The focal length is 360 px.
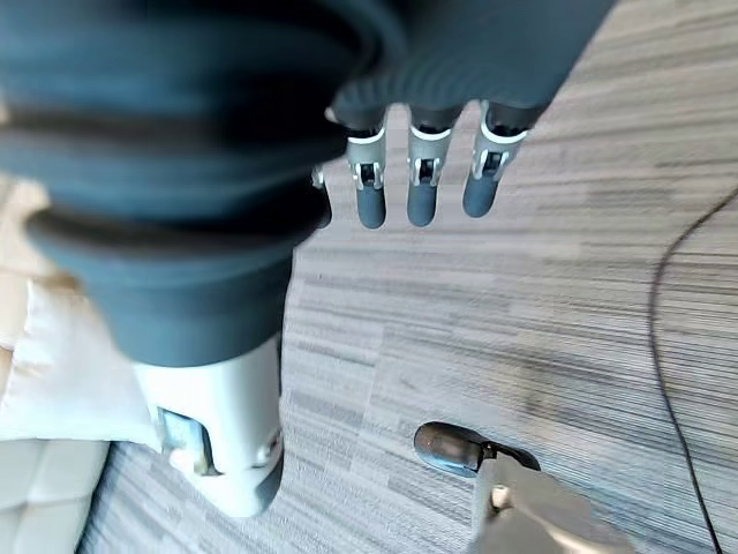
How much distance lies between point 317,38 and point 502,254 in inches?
26.95

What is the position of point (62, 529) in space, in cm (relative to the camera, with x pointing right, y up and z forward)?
(-84.1, -68.4, 103.9)

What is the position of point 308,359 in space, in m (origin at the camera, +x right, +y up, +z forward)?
(-0.103, -0.153, 0.840)

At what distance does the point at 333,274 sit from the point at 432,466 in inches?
18.09

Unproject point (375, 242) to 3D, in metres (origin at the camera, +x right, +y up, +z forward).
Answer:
(0.052, 0.116, 0.828)

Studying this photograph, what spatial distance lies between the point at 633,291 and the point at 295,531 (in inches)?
29.88

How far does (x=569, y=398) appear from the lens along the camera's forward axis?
0.561 metres

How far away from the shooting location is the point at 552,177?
65.7cm

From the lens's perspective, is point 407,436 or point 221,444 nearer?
point 221,444

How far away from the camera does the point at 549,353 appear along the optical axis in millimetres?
590

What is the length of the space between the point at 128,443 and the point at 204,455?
1332 millimetres

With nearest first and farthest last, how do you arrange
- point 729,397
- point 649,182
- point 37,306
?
point 729,397 < point 649,182 < point 37,306

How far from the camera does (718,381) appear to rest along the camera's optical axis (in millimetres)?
480

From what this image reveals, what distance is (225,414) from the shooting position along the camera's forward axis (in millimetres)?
65

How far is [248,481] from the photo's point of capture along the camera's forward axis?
0.078m

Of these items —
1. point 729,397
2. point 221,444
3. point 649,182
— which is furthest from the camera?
point 649,182

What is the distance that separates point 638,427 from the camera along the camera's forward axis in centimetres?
51.1

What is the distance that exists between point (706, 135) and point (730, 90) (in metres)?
0.083

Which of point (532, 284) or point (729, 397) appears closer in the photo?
point (729, 397)

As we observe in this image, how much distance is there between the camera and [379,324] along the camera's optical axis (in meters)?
0.764

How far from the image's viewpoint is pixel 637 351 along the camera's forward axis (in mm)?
535

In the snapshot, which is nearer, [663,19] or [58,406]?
[663,19]

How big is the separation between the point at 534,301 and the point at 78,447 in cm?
126.7
